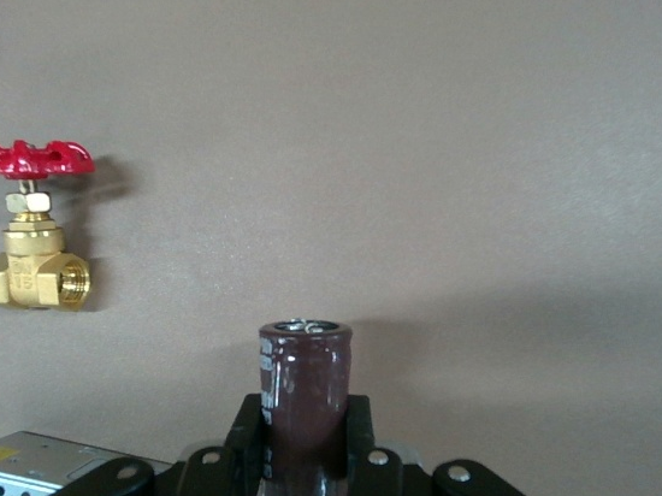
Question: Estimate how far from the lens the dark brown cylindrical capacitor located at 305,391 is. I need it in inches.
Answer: 5.3 inches

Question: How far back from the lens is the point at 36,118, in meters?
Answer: 0.230 meters

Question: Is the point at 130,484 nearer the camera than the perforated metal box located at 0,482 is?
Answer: yes

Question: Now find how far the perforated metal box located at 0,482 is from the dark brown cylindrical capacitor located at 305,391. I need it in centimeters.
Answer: 13.5 centimeters

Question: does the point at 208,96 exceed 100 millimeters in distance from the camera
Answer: yes

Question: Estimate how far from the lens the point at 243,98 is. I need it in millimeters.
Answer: 221 millimeters

